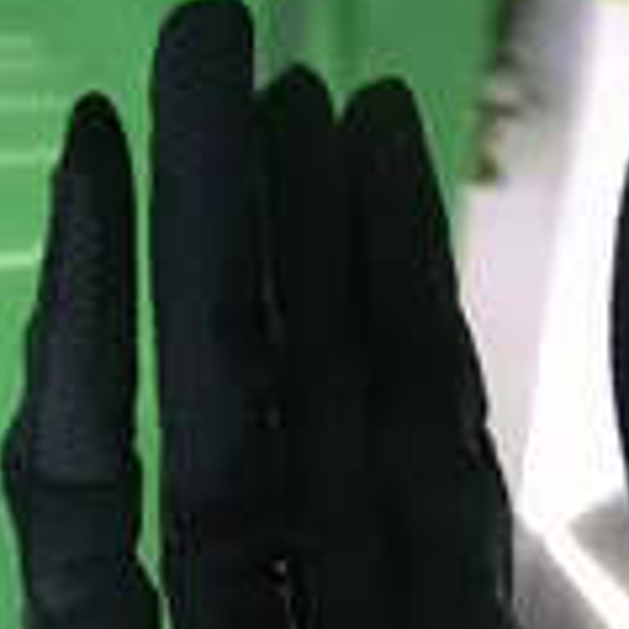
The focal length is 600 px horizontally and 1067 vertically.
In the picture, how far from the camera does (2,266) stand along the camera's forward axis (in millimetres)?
1056

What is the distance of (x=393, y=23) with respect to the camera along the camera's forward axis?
1.270 meters

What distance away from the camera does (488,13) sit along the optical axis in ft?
4.421

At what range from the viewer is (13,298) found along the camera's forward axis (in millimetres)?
1076

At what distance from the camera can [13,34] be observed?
998 millimetres

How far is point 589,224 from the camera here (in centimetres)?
266.6

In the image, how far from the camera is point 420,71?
1316mm

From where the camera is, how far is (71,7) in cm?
103.1
